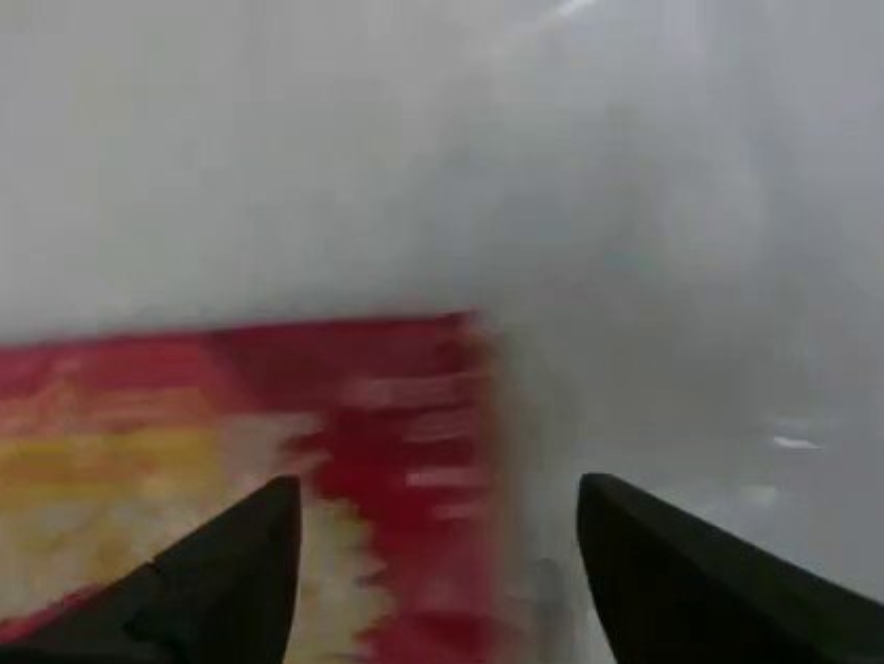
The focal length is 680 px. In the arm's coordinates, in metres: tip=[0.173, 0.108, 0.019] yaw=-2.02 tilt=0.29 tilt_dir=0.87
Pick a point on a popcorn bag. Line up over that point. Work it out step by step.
Popcorn bag: at (13, 468)
Going straight down, the gripper lands at: (455, 461)
Offset right in the image ≈ -0.091 m
Offset up in the image ≈ -0.009 m
Image right, in the arm's axes = (cos(yaw), sin(yaw)) = (cos(-2.02), sin(-2.02)) = (-0.434, -0.901)
Image up, in the arm's axes = (-sin(yaw), cos(yaw)) = (0.901, -0.434)
Move = offset right · image right + offset up · image up = -0.091 · (-0.434, -0.901) + (-0.009) · (0.901, -0.434) = (0.031, 0.086) m
Goal = tip + move = (0.173, 0.108) + (0.031, 0.086) = (0.204, 0.194) m
Length of the move = √(0.031² + 0.086²) = 0.091 m
Already lined up (within 0.02 m)? 0.091 ≥ 0.02, so no
